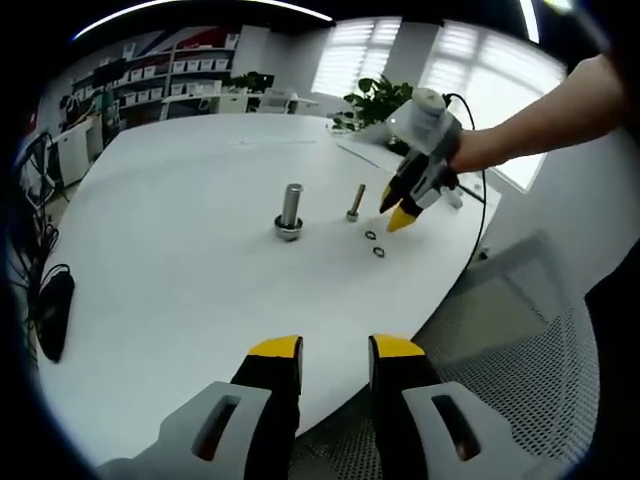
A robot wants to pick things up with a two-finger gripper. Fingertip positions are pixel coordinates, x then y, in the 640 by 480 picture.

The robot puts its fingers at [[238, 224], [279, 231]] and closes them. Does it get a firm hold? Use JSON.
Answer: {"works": false, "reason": "misses"}

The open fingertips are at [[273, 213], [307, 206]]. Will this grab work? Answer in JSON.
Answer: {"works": true}

